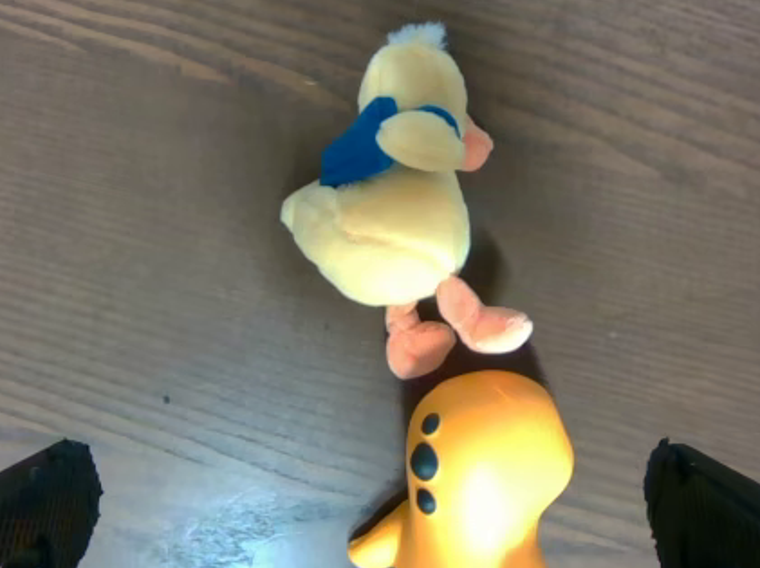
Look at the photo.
In the pointing direction, the distance still to close between the jaws and the yellow toy at pixel 374,220 is 14cm.
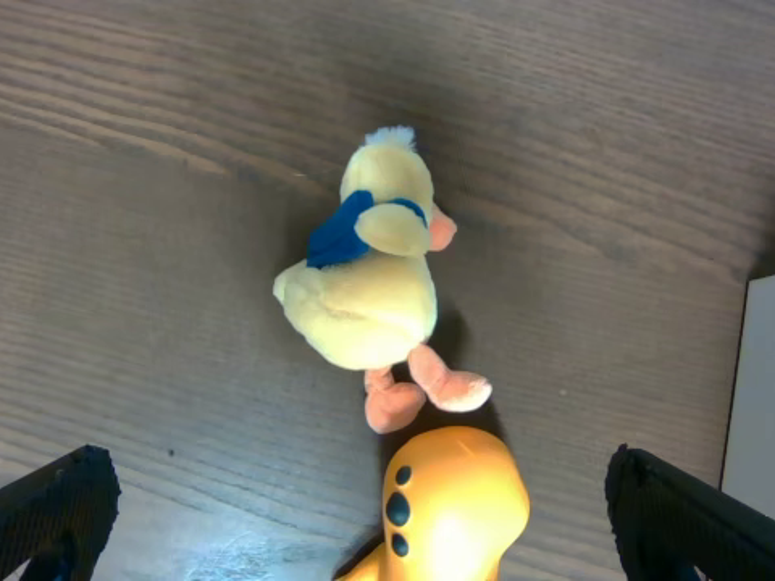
In the pointing direction, the distance still to close between the jaws and the yellow toy at pixel 457,507 is 9cm.
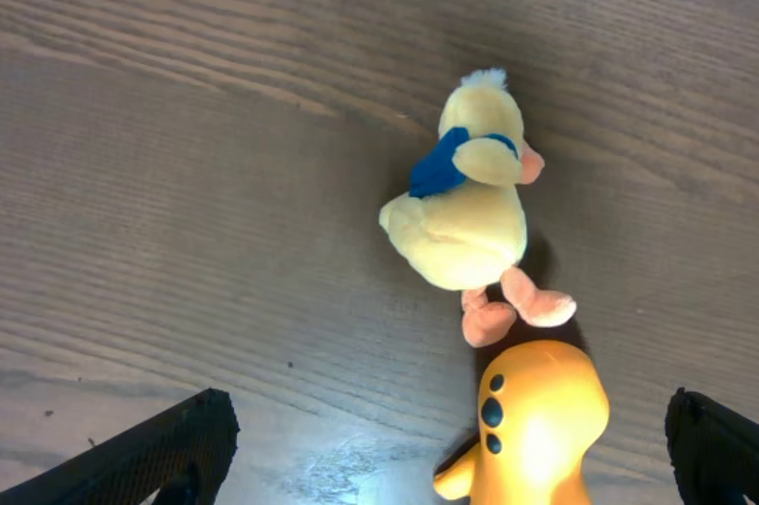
In the pointing direction, the distance still to close between the jaws and the yellow toy at pixel 453,223 is 14cm.
